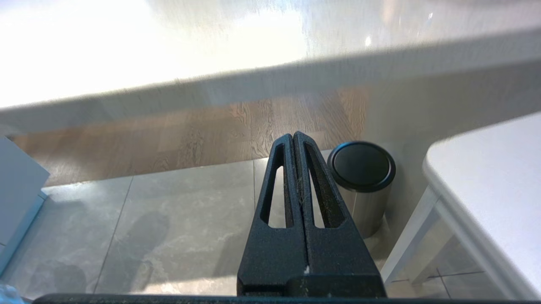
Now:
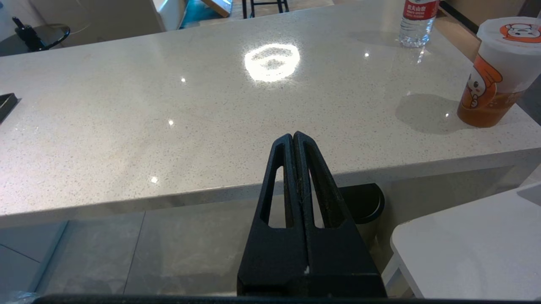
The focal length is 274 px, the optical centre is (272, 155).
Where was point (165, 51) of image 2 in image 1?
out of view
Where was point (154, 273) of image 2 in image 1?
[134, 257]
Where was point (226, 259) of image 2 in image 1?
[215, 241]
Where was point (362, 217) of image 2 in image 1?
[369, 185]
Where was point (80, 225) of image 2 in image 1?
[56, 207]
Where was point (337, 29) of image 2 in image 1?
out of view
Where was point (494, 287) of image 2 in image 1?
out of view
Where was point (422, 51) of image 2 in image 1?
out of view
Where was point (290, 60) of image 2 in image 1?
out of view
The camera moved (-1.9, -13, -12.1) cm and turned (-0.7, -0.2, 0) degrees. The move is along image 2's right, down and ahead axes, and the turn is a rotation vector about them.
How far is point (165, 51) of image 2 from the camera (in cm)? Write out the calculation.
In image 1: out of view, so can't triangulate
Depth ≈ 72.7 cm
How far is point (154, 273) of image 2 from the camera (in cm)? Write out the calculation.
In image 1: (134, 257)
Lens distortion: small
Corrected for the turn = (134, 257) rotated by (0.7, 0.2, 0) degrees = (136, 253)
Parallax in y = 253 − 273 = -20 px
Pixels from centre = 253 − 155 = 98 px
Depth = (focal length × move down − pixels from centre × move ahead) / parallax = (274 × (-13) − 98 × (-12.1)) / (-20) = (-3562 − (-1185.8)) / (-20) = -2376.2 / (-20) = 118.8 cm
